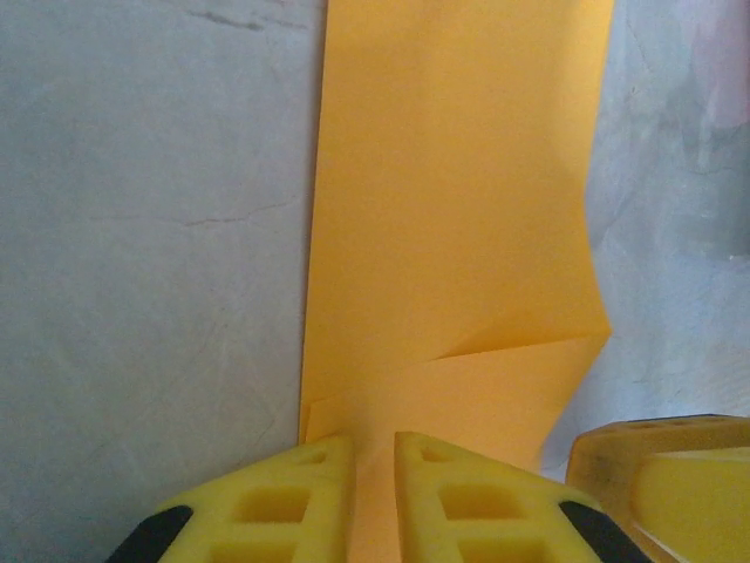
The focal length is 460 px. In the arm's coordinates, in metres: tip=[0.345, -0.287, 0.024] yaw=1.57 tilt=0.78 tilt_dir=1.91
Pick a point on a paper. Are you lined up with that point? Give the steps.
Paper: pixel (457, 329)
Going straight down, the gripper lands at: (357, 448)
Error right in the image ≈ 0.032 m
Error up in the image ≈ 0.019 m
Image right, in the arm's axes = (cos(yaw), sin(yaw)) = (cos(1.57), sin(1.57)) = (0.001, 1.000)
Image up, in the arm's axes = (-sin(yaw), cos(yaw)) = (-1.000, 0.001)
Move = error right · image right + error up · image up = 0.032 · (0.001, 1.000) + 0.019 · (-1.000, 0.001) = (-0.019, 0.032) m
New position = tip + move = (0.345, -0.287) + (-0.019, 0.032) = (0.326, -0.255) m
Length of the move = √((-0.019)² + 0.032²) = 0.037 m
Lined up (within 0.02 m)? 0.037 ≥ 0.02, so no
